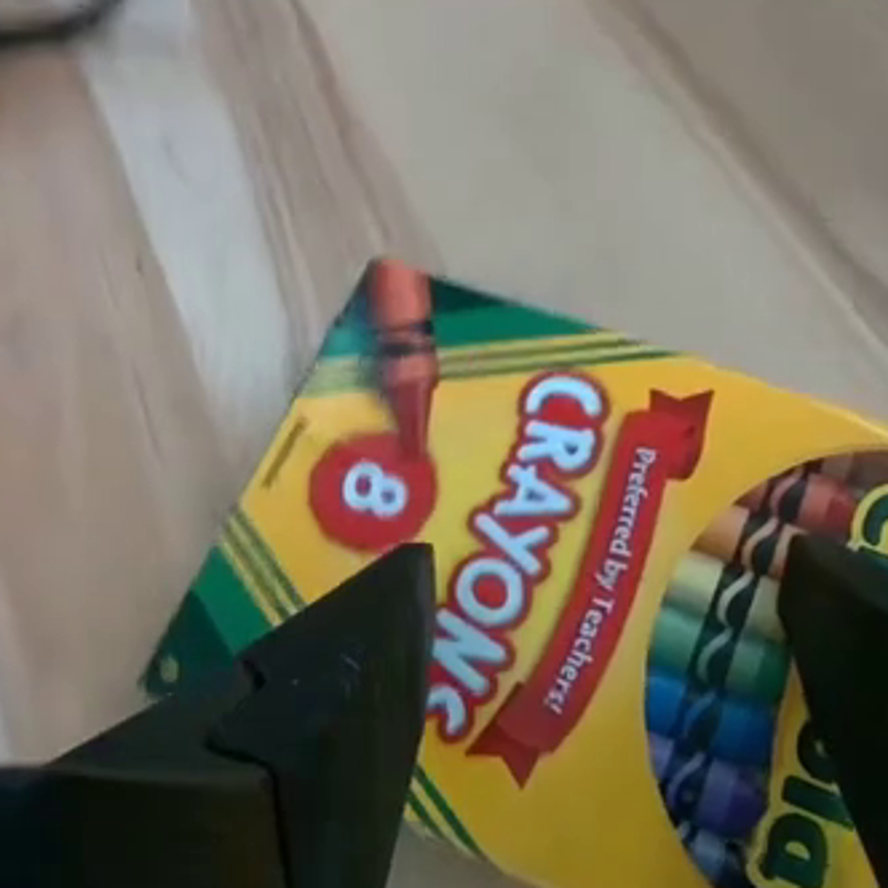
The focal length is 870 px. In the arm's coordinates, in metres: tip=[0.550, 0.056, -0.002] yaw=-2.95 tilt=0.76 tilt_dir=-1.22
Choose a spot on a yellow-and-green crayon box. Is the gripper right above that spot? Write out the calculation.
Yellow-and-green crayon box: pixel (581, 608)
Spot straight below the gripper: (634, 587)
Error right in the image ≈ -0.006 m
Error up in the image ≈ -0.004 m
Image right, in the arm's axes = (cos(yaw), sin(yaw)) = (cos(-2.95), sin(-2.95)) = (-0.982, -0.190)
Image up, in the arm's axes = (-sin(yaw), cos(yaw)) = (0.190, -0.982)
Move = error right × image right + error up × image up = -0.006 × (-0.982, -0.190) + (-0.004) × (0.190, -0.982) = (0.005, 0.005) m
Target = tip + move = (0.550, 0.056) + (0.005, 0.005) = (0.555, 0.061) m
Length of the move = √(0.005² + 0.005²) = 0.007 m
Lined up (within 0.02 m)? 0.007 < 0.02, so yes
